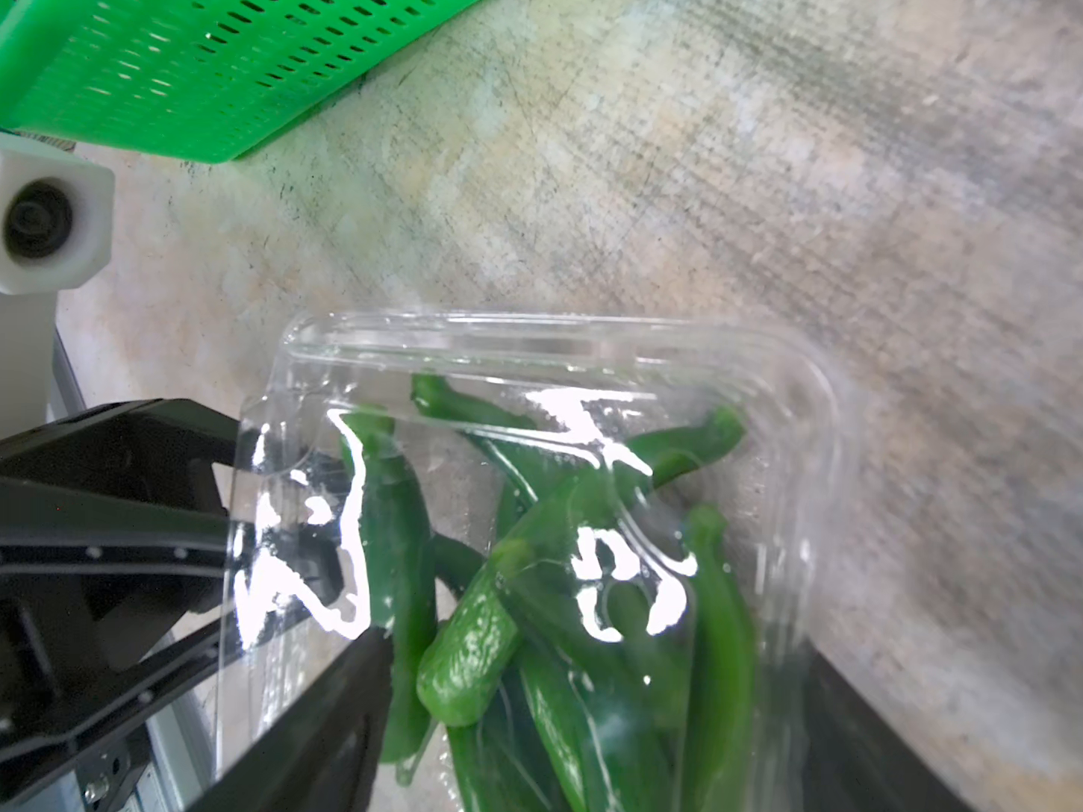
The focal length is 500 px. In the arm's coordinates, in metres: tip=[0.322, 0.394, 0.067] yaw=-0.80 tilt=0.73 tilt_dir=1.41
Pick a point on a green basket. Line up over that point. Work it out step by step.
Green basket: pixel (169, 50)
Going straight down, the gripper lands at: (669, 588)
Gap right in the picture ≈ -0.144 m
Gap up in the picture ≈ 0.155 m
Picture right, in the arm's axes = (cos(yaw), sin(yaw)) = (cos(-0.80), sin(-0.80)) = (0.697, -0.717)
Picture up, in the arm's axes = (-sin(yaw), cos(yaw)) = (0.717, 0.697)
Move = gap right · picture right + gap up · picture up = -0.144 · (0.697, -0.717) + 0.155 · (0.717, 0.697) = (0.011, 0.211) m
Target = tip + move = (0.322, 0.394) + (0.011, 0.211) = (0.333, 0.605) m
Length of the move = √(0.011² + 0.211²) = 0.211 m
Already lined up (within 0.02 m)? 0.211 ≥ 0.02, so no
